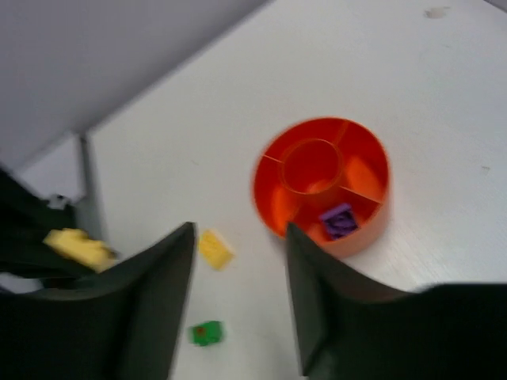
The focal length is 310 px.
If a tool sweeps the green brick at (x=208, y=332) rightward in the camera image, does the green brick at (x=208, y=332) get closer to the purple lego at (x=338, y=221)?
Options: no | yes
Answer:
yes
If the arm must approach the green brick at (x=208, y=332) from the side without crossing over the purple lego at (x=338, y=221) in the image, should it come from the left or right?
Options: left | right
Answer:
left
